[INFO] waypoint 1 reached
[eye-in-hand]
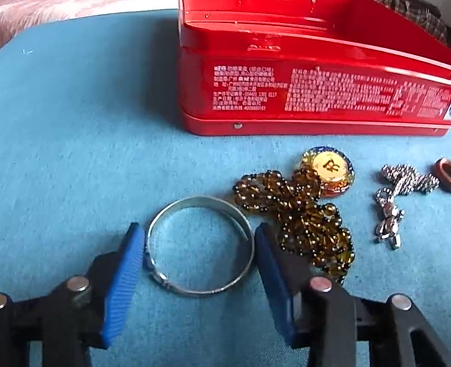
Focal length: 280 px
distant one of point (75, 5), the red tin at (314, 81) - Point (75, 5).
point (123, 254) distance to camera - 8.8 centimeters.
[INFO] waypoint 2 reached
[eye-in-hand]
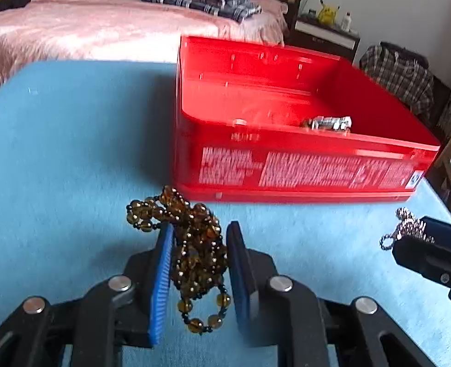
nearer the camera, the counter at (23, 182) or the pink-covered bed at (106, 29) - The counter.
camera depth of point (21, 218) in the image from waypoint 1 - 12.1 centimeters.
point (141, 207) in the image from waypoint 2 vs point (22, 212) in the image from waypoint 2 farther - Point (22, 212) in the image from waypoint 2.
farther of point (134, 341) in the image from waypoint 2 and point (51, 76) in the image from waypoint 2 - Point (51, 76) in the image from waypoint 2.
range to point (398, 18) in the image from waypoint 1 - 24.2 centimeters.
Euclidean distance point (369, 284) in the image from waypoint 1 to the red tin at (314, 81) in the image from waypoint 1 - 11.3 centimeters.
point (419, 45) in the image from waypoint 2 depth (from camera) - 175.5 centimeters.
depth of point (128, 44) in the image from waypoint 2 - 64.7 centimeters.
